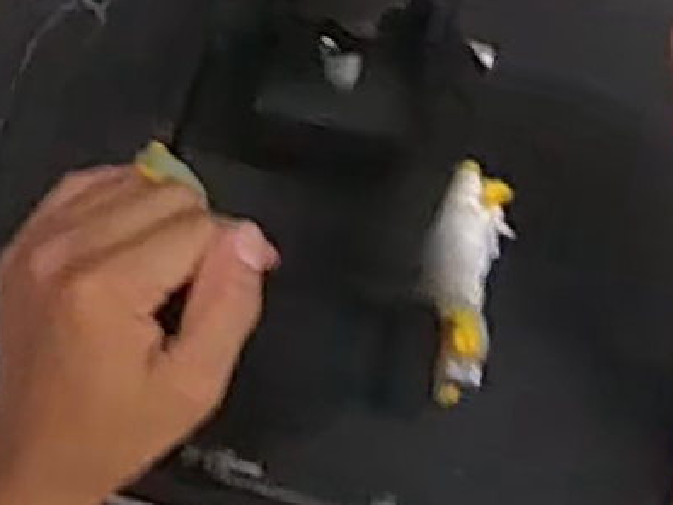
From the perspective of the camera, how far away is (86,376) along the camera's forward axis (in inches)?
14.97

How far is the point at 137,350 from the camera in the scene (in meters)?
0.379

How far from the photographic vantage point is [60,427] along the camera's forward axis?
15.21 inches

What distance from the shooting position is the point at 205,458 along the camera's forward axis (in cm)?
48.6

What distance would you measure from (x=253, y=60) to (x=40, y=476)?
22.7 centimetres

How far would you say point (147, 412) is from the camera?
0.385 meters

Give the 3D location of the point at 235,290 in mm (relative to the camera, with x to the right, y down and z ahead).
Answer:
(-32, 12, 386)

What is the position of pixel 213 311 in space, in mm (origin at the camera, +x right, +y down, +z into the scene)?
(-40, 19, 385)

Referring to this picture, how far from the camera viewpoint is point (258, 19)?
533mm

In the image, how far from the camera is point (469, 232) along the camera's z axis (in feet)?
1.521

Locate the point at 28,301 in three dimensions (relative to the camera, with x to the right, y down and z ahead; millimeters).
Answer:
(-100, 16, 383)

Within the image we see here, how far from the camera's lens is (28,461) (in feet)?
1.280

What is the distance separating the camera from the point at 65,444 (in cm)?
38.8
